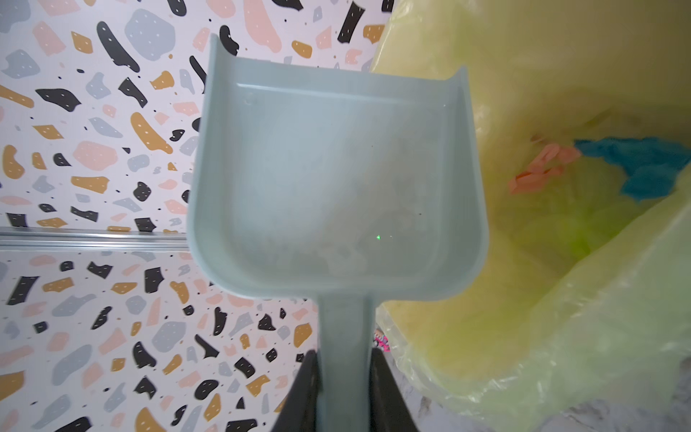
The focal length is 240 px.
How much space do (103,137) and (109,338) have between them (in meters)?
0.350

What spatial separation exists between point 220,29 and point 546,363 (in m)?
0.484

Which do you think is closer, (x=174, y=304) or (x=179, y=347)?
(x=179, y=347)

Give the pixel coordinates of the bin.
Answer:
(560, 75)

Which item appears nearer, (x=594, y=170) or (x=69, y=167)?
(x=594, y=170)

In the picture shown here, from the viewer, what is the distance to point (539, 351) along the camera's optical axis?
0.095 metres

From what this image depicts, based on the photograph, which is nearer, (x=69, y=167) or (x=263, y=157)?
(x=263, y=157)

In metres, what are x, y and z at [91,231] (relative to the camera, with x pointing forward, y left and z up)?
(0.524, 0.542, -0.007)

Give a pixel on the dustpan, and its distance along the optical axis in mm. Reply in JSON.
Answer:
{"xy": [337, 179], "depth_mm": 124}

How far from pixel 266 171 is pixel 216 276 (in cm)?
5.3

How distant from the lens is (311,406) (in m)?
0.072

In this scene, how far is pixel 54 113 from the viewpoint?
0.369m

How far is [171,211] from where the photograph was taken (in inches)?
21.81

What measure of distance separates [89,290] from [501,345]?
0.704 m

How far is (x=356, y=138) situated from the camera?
0.128 m

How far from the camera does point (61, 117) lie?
37.4 cm

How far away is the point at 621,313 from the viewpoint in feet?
0.274

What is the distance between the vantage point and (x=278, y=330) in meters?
0.604

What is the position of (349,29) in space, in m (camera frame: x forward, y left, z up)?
(0.398, -0.014, 0.304)
